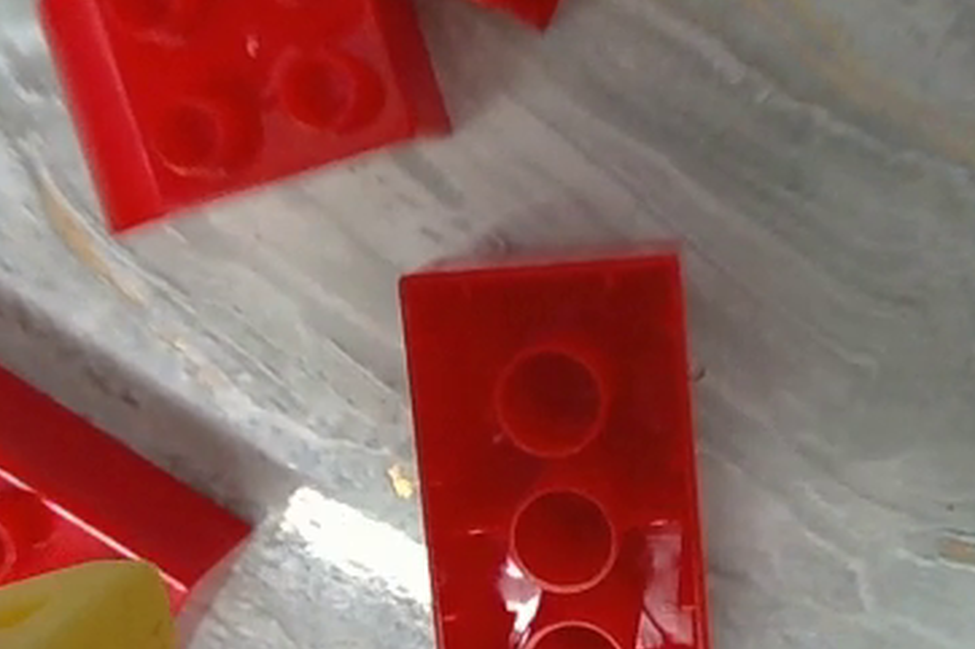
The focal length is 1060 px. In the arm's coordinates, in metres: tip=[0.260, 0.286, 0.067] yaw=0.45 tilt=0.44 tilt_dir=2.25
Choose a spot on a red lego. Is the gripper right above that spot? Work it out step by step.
Red lego: at (550, 370)
Where the gripper would land: (640, 508)
Offset right in the image ≈ -0.010 m
Offset up in the image ≈ 0.016 m
Image right, in the arm's axes = (cos(yaw), sin(yaw)) = (cos(0.45), sin(0.45)) = (0.900, 0.435)
Image up, in the arm's axes = (-sin(yaw), cos(yaw)) = (-0.435, 0.900)
Move = offset right × image right + offset up × image up = -0.010 × (0.900, 0.435) + 0.016 × (-0.435, 0.900) = (-0.016, 0.010) m
Target = tip + move = (0.260, 0.286) + (-0.016, 0.010) = (0.244, 0.296) m
Distance to move = √((-0.016)² + 0.010²) = 0.019 m
Lined up (within 0.02 m)? 0.019 < 0.02, so yes
